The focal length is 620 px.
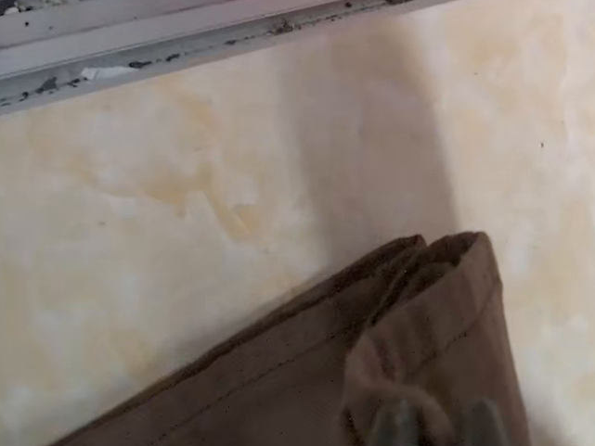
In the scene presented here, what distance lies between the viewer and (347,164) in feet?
0.831

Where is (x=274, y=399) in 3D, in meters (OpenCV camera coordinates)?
(-0.004, 0.053, 0.230)

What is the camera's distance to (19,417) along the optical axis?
212 millimetres

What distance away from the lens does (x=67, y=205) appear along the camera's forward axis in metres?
0.219

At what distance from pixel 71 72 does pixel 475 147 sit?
166 millimetres

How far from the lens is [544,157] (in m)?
0.291

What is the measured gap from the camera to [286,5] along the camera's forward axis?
27.3 cm

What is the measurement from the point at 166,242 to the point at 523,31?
0.193m

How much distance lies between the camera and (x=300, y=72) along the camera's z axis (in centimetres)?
24.9

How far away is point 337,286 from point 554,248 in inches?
4.53

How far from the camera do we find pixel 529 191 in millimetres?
285

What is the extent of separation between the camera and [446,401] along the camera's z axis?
253 mm

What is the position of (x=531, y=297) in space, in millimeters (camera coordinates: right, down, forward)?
(107, 32, 280)

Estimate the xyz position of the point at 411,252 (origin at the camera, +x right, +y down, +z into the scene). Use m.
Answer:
(0.048, 0.011, 0.255)

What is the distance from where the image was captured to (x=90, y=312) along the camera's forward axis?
219 millimetres
